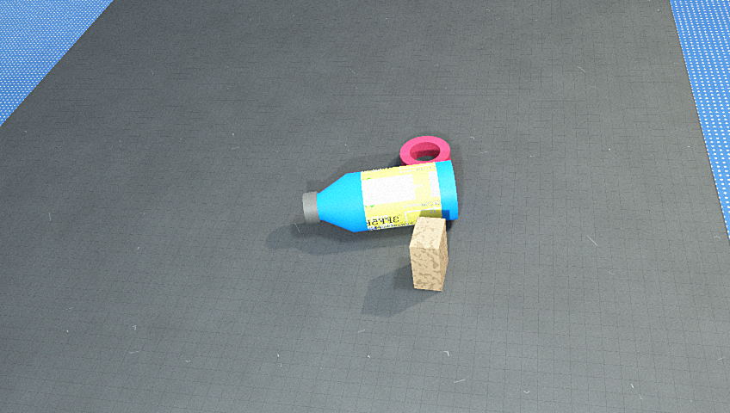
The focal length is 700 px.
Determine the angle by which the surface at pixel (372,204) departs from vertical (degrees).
35 degrees
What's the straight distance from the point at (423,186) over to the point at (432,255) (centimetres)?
8.1 centimetres
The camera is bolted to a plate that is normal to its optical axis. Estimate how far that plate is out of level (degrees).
47 degrees
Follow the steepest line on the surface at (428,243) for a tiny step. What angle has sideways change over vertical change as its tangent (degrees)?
88 degrees
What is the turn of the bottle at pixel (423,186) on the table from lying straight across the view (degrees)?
3 degrees
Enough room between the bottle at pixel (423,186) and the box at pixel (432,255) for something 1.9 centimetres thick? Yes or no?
yes
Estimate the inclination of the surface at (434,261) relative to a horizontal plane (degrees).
90 degrees
